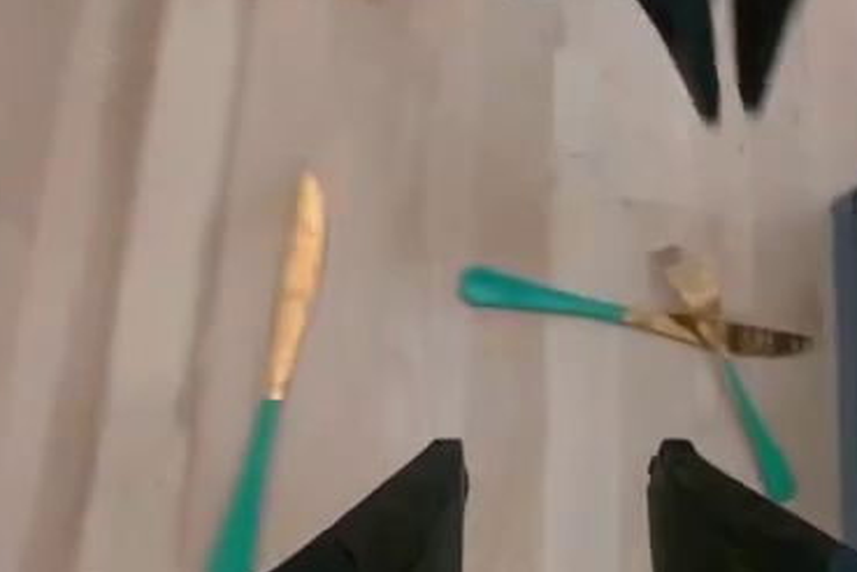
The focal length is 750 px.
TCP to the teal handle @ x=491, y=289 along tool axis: 12.5 inches
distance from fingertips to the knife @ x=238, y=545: 12.0 inches
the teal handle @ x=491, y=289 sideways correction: left: 0.4 inches
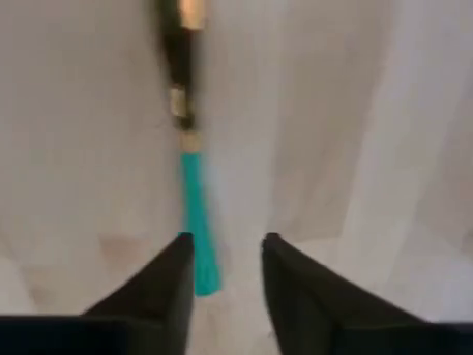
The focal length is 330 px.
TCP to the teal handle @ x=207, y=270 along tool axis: 3.1 inches
